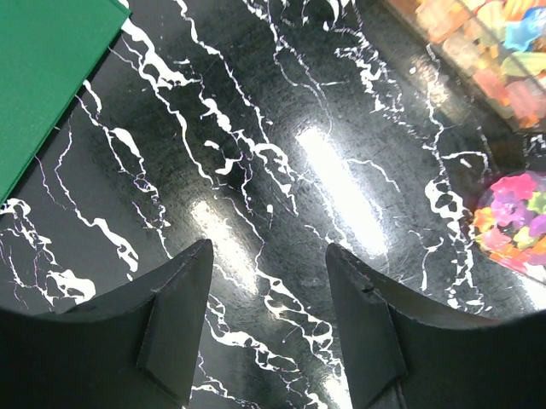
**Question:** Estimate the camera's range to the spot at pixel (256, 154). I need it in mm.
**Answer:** 262 millimeters

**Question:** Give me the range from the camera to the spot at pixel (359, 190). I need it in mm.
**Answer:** 275 millimeters

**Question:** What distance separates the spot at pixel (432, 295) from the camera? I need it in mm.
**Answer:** 301 millimeters

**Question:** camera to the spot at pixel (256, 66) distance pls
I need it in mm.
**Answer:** 249 millimeters

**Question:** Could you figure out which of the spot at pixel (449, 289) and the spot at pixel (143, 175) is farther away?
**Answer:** the spot at pixel (449, 289)

